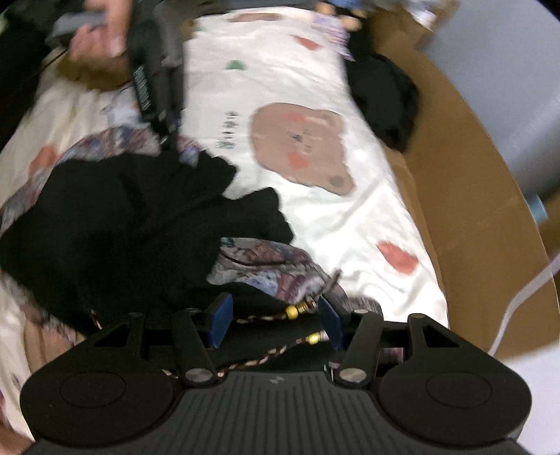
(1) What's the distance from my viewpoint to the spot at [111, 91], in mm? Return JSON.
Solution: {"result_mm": 323}
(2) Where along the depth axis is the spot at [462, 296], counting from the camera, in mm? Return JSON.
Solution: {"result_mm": 363}
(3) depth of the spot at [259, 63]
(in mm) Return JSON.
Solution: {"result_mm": 478}
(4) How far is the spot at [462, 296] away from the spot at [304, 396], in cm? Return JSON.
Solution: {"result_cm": 45.1}
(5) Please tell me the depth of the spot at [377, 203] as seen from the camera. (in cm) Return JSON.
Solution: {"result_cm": 38.2}
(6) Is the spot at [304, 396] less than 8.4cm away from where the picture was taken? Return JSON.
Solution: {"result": true}
